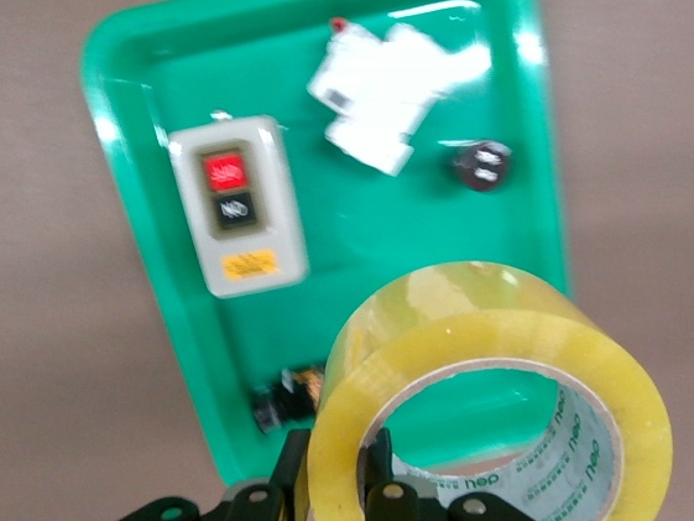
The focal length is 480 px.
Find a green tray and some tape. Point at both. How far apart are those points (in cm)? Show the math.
Green tray: pixel (236, 50), depth ≈ 29.6 cm
Tape: pixel (591, 479), depth ≈ 15.7 cm
Difference across the image ≈ 25.9 cm
Depth difference = 29.6 - 15.7 = 13.9 cm
Distance = sqrt(difference across the image^2 + depth difference^2) = sqrt(25.9^2 + 13.9^2) = 29.4 cm
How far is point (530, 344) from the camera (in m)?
0.130
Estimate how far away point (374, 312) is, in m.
0.159
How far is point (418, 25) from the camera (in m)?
0.297
